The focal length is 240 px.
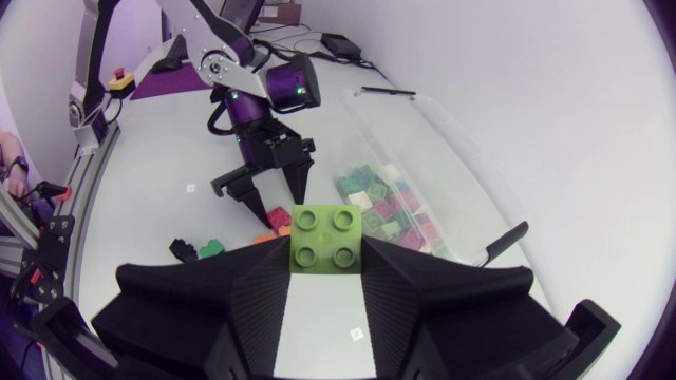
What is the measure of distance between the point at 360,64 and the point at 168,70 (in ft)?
2.468

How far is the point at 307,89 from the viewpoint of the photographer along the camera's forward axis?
280 millimetres

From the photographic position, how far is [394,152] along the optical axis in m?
0.452

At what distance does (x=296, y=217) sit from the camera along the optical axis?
98 millimetres

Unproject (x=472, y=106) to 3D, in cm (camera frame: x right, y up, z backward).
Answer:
(40.0, 20.0, -56.0)

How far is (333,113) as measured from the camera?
613 millimetres

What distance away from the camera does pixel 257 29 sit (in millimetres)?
1130

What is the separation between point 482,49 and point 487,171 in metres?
0.431

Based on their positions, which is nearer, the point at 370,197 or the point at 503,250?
the point at 503,250

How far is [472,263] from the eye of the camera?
0.171 meters

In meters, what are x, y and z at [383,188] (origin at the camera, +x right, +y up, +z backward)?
(0.064, -0.012, -0.273)

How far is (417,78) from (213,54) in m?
0.704

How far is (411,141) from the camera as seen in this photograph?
0.432 meters

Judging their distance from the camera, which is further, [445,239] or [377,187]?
[377,187]

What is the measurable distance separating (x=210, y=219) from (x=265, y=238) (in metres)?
0.099

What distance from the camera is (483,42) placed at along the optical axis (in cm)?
47.5

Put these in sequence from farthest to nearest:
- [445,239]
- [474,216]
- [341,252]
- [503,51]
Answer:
[503,51]
[474,216]
[445,239]
[341,252]

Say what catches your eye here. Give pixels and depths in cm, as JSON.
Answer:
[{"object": "lime brick", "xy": [329, 240], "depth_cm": 9.7}]
